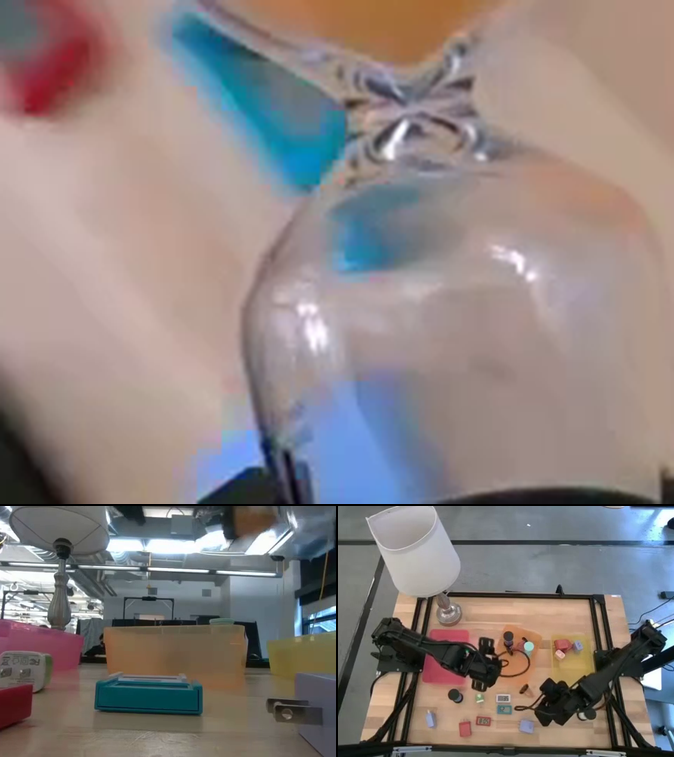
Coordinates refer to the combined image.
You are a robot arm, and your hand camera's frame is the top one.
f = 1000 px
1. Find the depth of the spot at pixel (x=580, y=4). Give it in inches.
9.4 inches, roughly.
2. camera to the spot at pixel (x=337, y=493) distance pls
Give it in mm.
Somewhere near 91 millimetres.
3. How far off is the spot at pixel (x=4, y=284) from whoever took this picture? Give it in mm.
It's roughly 322 millimetres from the lens.
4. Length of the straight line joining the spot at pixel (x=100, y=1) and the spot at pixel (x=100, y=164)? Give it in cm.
The distance is about 4.9 centimetres.
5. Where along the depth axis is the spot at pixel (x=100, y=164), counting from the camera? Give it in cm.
I'd say 30.6 centimetres.
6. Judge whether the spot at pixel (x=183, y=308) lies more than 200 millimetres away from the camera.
yes
